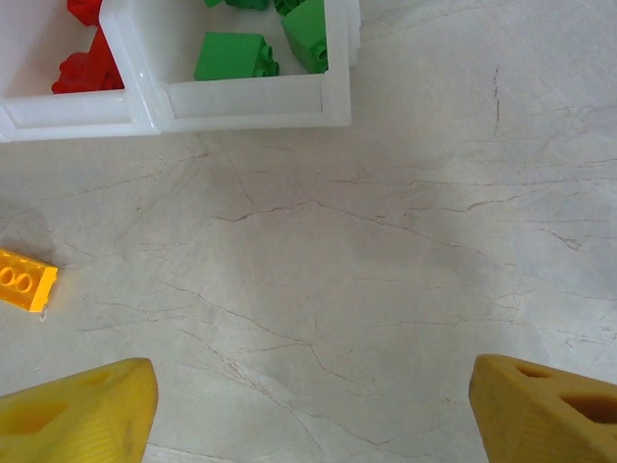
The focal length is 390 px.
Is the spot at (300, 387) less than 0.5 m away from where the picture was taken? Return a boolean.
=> True
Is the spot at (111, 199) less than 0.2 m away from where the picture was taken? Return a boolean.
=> False
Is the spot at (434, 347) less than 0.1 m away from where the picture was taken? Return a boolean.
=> False
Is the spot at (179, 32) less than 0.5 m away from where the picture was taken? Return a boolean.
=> True
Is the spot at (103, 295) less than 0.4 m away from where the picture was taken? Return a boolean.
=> True
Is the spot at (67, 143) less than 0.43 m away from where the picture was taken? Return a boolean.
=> True
